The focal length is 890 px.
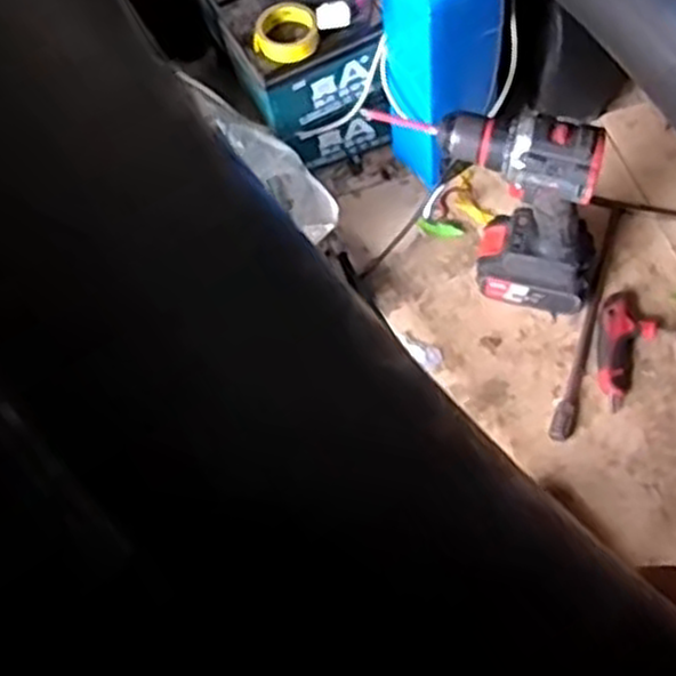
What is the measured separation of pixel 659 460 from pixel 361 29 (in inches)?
19.79

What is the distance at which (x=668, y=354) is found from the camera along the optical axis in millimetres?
868

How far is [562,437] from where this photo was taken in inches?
32.90

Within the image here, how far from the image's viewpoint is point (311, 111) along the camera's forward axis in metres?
0.89

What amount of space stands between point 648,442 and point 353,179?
1.402 feet

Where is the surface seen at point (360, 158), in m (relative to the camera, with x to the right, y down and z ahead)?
(0.028, -0.205, 1.006)

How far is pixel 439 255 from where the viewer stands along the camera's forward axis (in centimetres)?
93.9

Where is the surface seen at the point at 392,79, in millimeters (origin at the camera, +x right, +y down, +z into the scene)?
(55, -256, 866)

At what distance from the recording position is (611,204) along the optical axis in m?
0.97

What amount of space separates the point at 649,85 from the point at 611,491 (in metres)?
0.53

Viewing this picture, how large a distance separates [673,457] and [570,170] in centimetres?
31.8

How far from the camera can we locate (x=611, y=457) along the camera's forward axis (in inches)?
33.03

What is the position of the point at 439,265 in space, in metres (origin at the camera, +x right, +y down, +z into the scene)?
(0.110, -0.077, 0.937)

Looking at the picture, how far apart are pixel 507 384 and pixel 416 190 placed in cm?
24.5

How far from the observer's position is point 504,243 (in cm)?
86.3

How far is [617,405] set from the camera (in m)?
0.85

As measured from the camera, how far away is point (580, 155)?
68.7 centimetres
